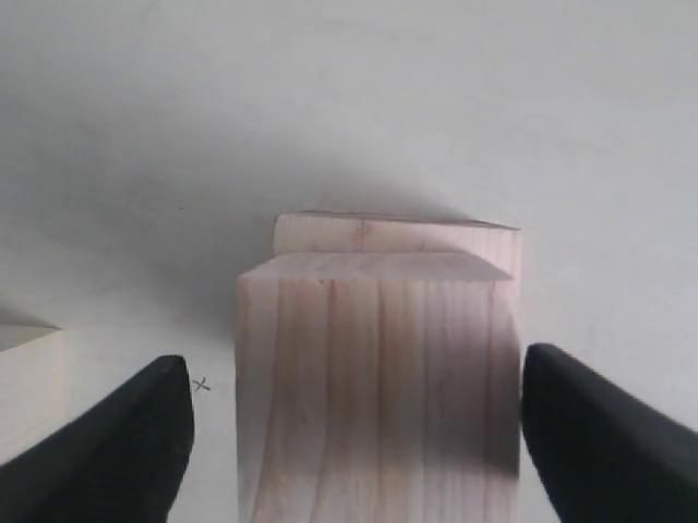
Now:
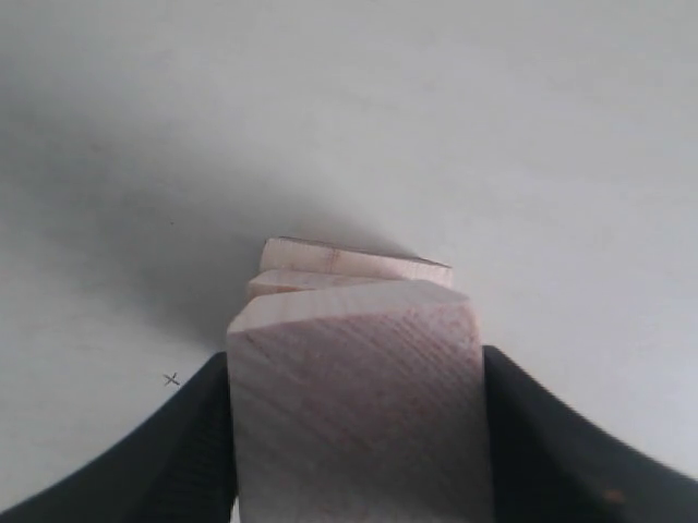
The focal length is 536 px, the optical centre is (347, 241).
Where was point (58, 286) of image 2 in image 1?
[66, 291]
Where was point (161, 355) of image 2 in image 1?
[187, 359]
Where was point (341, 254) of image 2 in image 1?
[373, 226]
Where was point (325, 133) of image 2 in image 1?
[346, 82]
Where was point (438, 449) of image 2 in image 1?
on the gripper
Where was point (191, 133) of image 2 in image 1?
[190, 101]
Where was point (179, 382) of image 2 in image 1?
[210, 388]
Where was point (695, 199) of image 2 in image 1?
out of view
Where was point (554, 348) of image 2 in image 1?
[654, 315]
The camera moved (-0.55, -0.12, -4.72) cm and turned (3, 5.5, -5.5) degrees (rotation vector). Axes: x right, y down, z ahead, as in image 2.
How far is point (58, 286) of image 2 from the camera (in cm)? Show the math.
In image 1: (66, 291)
Lens distortion: small
Without the rotation = (66, 291) rotated by (-3, -5.5, 5.5) degrees = (-10, 292)
Parallax in x = -10 − 58 = -68 px
Pixels from centre = -10 − 347 = -357 px
Depth = (focal length × move right − pixels from centre × move ahead) ÷ parallax = (536 × (-0.55) − (-357) × (-4.72)) ÷ (-68) = (-294.8 − 1685.04) ÷ (-68) = -1979.84 ÷ (-68) = 29.1 cm
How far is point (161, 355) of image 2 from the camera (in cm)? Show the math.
In image 1: (187, 359)
Lens distortion: small
Without the rotation = (187, 359) rotated by (-3, -5.5, 5.5) degrees = (114, 374)
Parallax in x = 114 − 161 = -47 px
Pixels from centre = 114 − 347 = -233 px
Depth = (focal length × move right − pixels from centre × move ahead) ÷ parallax = (536 × (-0.55) − (-233) × (-4.72)) ÷ (-47) = (-294.8 − 1099.76) ÷ (-47) = -1394.56 ÷ (-47) = 29.7 cm
